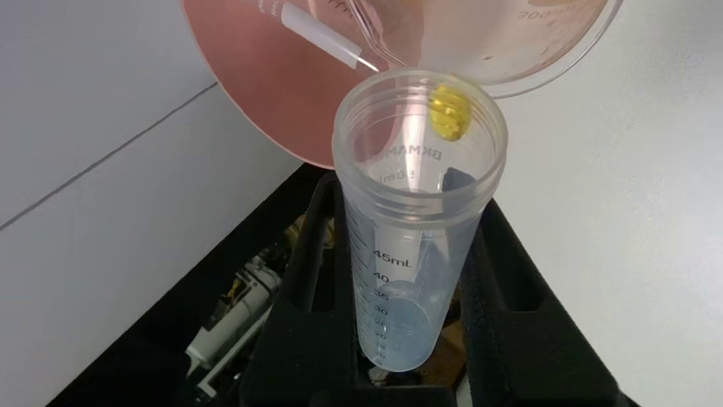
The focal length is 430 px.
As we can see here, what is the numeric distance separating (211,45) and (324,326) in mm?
239

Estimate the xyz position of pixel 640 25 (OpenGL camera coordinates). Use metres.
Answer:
(0.122, 0.078, -0.182)

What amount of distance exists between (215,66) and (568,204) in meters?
0.244

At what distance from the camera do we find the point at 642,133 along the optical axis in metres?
0.213

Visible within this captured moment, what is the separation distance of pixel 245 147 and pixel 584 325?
1.508 feet

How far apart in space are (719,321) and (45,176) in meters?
0.481

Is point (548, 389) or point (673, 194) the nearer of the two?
point (548, 389)

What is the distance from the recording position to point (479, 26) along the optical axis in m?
0.230

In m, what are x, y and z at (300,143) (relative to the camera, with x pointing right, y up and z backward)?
(-0.040, 0.039, -0.278)

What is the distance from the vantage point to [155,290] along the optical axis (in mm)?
630

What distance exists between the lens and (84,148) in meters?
0.340

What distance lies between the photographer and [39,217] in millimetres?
347

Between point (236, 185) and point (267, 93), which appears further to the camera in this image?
point (236, 185)

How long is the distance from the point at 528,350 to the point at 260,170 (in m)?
0.650

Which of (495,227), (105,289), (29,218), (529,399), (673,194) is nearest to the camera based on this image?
(529,399)

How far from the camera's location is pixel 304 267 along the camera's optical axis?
3.60 inches

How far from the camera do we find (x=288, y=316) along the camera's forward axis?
79 mm

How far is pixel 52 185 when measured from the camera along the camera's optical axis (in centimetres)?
33.6

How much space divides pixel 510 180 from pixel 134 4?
0.948 ft

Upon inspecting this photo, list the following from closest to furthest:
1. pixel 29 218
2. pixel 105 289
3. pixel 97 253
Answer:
pixel 29 218 < pixel 97 253 < pixel 105 289

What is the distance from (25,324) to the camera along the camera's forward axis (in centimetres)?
41.3

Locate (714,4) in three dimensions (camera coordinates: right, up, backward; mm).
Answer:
(138, 78, -163)
